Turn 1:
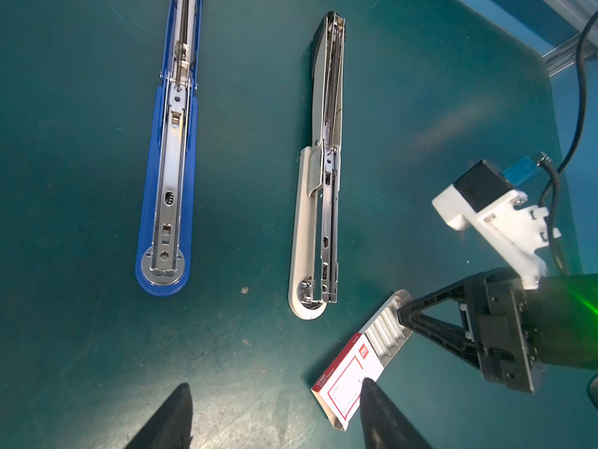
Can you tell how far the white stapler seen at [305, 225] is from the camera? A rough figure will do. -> 23 cm
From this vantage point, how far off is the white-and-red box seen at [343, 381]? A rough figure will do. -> 21 cm
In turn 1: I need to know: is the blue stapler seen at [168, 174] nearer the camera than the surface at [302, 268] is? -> yes
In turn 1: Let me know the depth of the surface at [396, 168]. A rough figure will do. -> 31 cm
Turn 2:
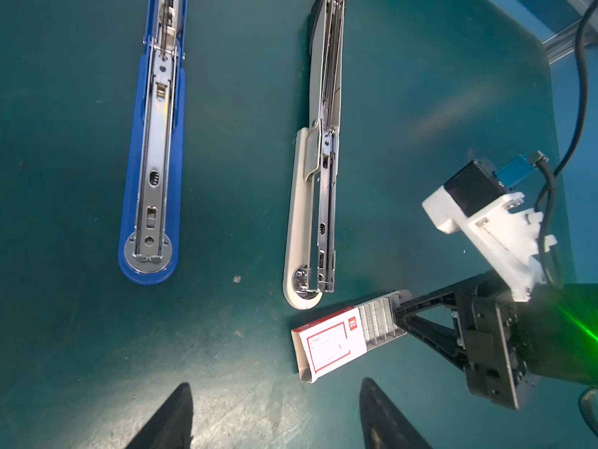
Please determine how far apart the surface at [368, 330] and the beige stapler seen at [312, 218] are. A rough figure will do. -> 11 cm
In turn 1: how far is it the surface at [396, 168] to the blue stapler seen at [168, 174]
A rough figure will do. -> 25 cm
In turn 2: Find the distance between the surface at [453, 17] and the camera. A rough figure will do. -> 41 cm
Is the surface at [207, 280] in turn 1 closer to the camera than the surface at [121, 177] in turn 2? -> no
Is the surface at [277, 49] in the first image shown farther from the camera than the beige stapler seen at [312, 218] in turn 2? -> yes
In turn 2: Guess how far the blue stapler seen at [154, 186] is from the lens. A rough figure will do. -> 15 cm
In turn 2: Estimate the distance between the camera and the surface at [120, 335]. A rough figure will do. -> 15 cm
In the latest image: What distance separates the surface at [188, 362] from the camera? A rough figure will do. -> 16 cm
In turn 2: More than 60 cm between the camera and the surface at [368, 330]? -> no
